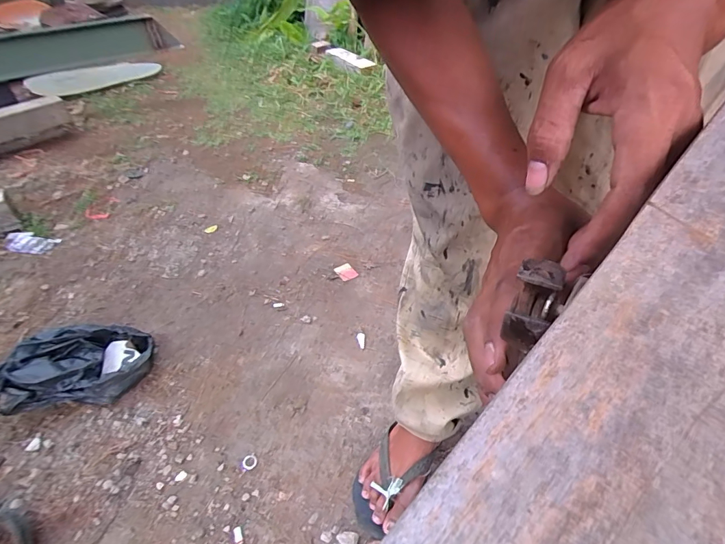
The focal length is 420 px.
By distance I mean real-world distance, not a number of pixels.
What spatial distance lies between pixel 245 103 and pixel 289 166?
854 mm

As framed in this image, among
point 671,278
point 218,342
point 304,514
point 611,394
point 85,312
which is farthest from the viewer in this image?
point 85,312

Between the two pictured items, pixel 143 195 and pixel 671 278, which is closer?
pixel 671 278

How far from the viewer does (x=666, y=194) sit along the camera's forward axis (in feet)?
0.496

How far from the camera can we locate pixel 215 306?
1.037 m

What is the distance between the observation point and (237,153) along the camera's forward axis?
1744 millimetres

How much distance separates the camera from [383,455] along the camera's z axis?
692 mm

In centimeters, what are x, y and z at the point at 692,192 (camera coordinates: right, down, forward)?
(12.3, -3.0, 15.0)

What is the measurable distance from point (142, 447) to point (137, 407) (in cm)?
9.0

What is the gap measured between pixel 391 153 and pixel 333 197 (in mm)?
393

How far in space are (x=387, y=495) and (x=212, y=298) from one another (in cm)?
64.2

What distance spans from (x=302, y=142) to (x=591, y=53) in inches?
65.14

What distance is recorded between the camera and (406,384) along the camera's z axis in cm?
62.8

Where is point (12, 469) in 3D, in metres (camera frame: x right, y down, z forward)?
(-0.613, 0.347, 0.777)

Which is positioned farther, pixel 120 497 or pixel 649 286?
pixel 120 497

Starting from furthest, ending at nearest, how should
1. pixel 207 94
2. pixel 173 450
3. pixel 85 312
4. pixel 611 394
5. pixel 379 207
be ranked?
pixel 207 94, pixel 379 207, pixel 85 312, pixel 173 450, pixel 611 394

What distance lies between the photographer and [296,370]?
87.3cm

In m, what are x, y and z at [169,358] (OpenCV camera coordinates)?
(-0.411, 0.185, 0.926)

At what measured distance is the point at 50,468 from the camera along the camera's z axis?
0.772 meters

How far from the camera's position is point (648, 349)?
114 millimetres

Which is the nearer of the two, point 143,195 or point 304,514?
point 304,514

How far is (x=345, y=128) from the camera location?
1.850 m

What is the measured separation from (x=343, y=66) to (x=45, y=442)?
2.190m
